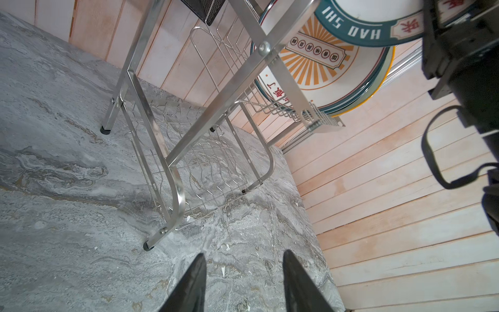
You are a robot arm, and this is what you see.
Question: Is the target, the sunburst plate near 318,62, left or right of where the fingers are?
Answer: right

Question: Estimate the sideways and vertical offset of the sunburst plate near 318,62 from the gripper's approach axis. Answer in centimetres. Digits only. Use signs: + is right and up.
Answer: 11.1, 9.2

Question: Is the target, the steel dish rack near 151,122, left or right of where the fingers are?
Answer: left

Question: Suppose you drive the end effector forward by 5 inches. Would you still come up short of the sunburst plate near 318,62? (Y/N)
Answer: Y

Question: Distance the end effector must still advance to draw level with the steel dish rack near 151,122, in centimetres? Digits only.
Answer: 17.8

